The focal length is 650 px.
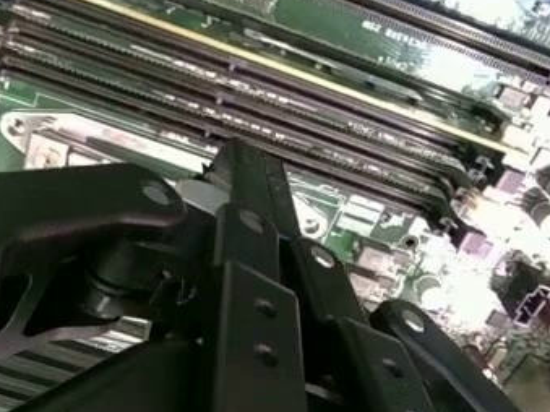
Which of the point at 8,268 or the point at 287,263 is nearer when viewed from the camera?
the point at 8,268

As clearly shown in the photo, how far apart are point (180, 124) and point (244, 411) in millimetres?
123

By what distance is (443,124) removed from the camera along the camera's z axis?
16.5cm

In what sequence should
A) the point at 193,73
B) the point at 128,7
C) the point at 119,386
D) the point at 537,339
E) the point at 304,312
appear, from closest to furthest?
the point at 119,386, the point at 304,312, the point at 128,7, the point at 193,73, the point at 537,339

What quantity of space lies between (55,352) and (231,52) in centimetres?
12.7

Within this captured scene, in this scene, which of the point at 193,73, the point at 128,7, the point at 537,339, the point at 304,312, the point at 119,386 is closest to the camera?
the point at 119,386

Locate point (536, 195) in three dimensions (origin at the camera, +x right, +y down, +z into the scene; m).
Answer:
(0.079, -0.003, 0.205)

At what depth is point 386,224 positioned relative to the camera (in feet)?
0.678

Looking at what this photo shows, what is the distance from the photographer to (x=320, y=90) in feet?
0.598

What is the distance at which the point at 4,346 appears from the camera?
9.3 centimetres

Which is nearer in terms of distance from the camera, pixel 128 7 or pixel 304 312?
pixel 304 312

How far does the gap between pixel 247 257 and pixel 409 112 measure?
8.8cm

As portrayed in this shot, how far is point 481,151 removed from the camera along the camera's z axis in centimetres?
18.3

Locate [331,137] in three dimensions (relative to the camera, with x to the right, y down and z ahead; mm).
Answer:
(16, -20, 187)

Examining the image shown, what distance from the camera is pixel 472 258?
8.43 inches

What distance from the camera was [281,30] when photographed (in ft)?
0.576

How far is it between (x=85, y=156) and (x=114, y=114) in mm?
15

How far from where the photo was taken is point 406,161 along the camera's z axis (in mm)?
193

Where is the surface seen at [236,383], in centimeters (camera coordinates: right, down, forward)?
(-0.5, 2.1, 7.6)

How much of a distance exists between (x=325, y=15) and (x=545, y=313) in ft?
0.395

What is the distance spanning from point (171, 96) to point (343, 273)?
0.082m

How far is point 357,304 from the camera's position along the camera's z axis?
0.391ft

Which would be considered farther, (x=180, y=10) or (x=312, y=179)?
(x=312, y=179)
